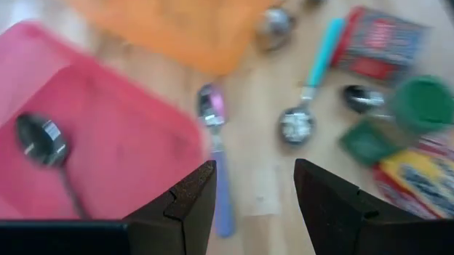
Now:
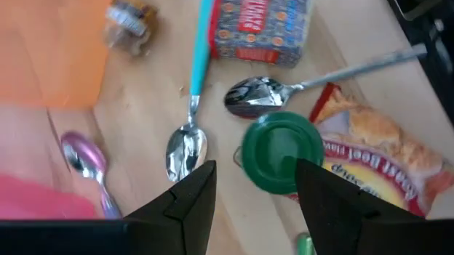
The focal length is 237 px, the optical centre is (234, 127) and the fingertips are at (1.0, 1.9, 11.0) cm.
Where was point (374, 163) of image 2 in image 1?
out of view
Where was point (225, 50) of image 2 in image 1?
[346, 58]
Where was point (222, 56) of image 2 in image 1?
[339, 65]
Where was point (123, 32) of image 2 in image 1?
[273, 28]
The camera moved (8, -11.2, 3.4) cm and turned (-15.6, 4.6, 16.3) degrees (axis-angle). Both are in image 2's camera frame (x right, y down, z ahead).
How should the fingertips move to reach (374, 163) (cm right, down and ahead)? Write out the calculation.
Match in image 1: out of view, so can't triangulate
Depth by eye ≈ 18.6 cm
Right of the camera = (x - centre x) * depth / focal length = (374 - 234) * 18.6 / 237 = 11.0 cm
Down from the camera = (y - centre y) * depth / focal length = (163 - 127) * 18.6 / 237 = 2.8 cm
From the fingertips = (right, down, depth) - fingertips = (11.0, 2.8, 18.6) - (1.0, 1.9, 11.0) = (10.0, 0.9, 7.6) cm
Is that point where the fingertips would close? no
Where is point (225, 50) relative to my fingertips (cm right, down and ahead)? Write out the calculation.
Match in image 1: (346, 58)
Lens distortion: small
Without the rotation = (346, 58) rotated by (15.6, -4.6, -16.3) degrees = (302, -47)
Disparity in y = -47 - 50 = -97 px
Pixels from centre = -47 - 127 = -174 px
Depth = (focal length * move down - pixels from centre * move ahead) / disparity = (237 * (-11.2) - (-174) * 3.4) / (-97) = (-2654.4 - (-591.6)) / (-97) = -2062.8 / (-97) = 21.3 cm
Right of the camera = (x - centre x) * depth / focal length = (225 - 234) * 21.3 / 237 = -0.8 cm
Down from the camera = (y - centre y) * depth / focal length = (50 - 127) * 21.3 / 237 = -6.9 cm
From the fingertips = (right, down, depth) - fingertips = (-0.8, -6.9, 21.3) - (1.0, 1.9, 11.0) = (-1.8, -8.8, 10.3) cm
Is that point where the fingertips would close? no
